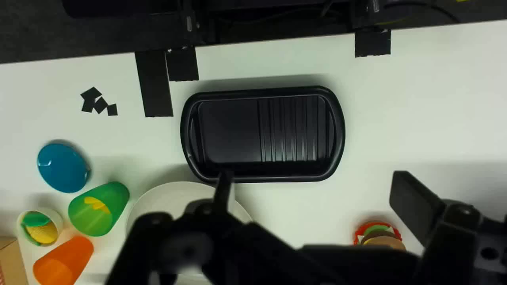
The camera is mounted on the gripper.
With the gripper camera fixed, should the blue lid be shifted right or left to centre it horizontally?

right

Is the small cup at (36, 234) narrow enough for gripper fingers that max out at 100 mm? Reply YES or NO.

YES

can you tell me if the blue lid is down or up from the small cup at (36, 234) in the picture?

up

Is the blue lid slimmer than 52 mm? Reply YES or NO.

NO

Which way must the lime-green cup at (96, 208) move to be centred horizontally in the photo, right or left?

right

